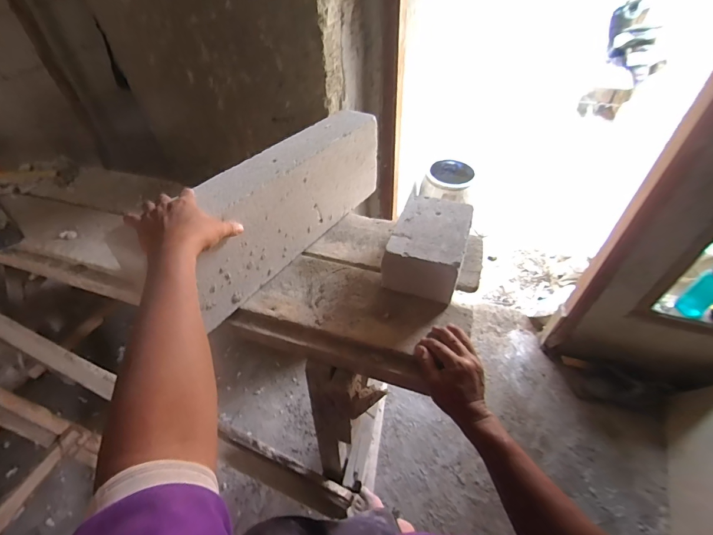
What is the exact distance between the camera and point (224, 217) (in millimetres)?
532

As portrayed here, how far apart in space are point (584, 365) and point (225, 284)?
147.4cm

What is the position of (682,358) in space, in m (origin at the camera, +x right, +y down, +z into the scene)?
(1.100, 0.307, 1.157)

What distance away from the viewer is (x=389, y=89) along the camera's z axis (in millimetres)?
1096

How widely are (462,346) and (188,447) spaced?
394 mm

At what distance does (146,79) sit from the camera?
3.355 ft

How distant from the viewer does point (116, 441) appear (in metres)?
0.269

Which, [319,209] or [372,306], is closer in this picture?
[372,306]

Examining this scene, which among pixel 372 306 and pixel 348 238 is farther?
pixel 348 238

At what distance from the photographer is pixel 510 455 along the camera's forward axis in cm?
45.0

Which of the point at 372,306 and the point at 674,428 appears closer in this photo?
the point at 372,306

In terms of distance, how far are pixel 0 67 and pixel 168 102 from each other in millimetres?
843

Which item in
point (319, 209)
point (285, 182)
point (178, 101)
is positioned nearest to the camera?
point (285, 182)

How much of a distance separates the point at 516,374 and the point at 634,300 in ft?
1.778

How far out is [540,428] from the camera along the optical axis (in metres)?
1.318

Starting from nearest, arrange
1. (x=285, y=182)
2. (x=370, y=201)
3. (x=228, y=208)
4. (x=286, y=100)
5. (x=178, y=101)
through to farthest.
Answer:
(x=228, y=208), (x=285, y=182), (x=286, y=100), (x=178, y=101), (x=370, y=201)

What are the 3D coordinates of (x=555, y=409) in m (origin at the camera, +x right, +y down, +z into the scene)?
(0.797, 0.568, 1.374)

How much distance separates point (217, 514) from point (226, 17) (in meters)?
1.000

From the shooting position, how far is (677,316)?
1.135 m

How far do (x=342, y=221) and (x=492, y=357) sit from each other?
115.3 centimetres

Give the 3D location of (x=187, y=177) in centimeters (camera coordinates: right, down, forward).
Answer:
(-60.9, -32.6, 123.7)

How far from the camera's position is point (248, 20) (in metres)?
0.820

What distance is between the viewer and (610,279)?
3.874 ft
